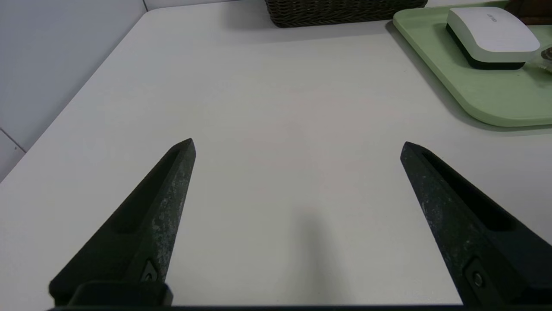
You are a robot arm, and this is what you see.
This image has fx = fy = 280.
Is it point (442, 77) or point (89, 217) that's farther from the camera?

Point (442, 77)

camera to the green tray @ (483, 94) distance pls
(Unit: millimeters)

270 mm

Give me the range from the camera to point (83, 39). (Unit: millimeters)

370 mm

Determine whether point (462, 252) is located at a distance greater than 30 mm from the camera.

Yes

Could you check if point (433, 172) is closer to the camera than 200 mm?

Yes

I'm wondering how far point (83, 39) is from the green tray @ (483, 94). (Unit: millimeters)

484 mm

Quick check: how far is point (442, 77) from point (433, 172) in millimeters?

242 mm

